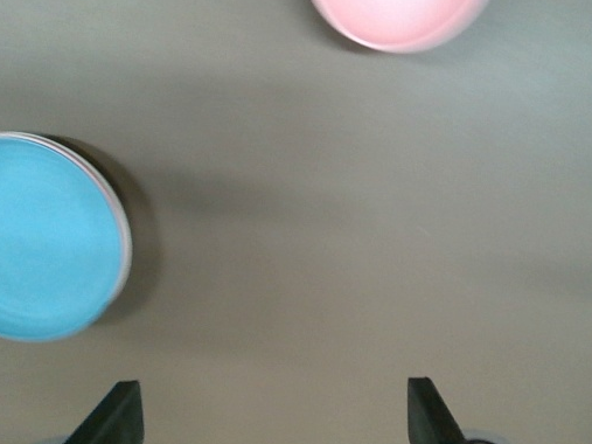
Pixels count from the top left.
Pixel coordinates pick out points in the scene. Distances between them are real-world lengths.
How far off is the spot at pixel (297, 351) from the spot at pixel (85, 290)? Say it as you would aloud.
Twenty-three centimetres

what depth is the spot at pixel (297, 351) at
Say it as you would aloud.
Forty-eight centimetres

How far into the scene is the spot at pixel (85, 290), counting from the camera? Say it as you would aloud.
Forty-six centimetres

Guess how far the spot at pixel (307, 49) is from the lens. Say it as you would aloud.
Thirty-nine centimetres

How far are the spot at pixel (413, 132) and the spot at pixel (307, 49) from each other? Say it as you would aloud.
Twelve centimetres

Out of the spot at pixel (357, 5) and the spot at pixel (444, 227), which is closer in?
The spot at pixel (357, 5)

Find the distance between the spot at pixel (444, 227) and the spot at pixel (357, 5). Say it as you would aloud.
Twenty-one centimetres

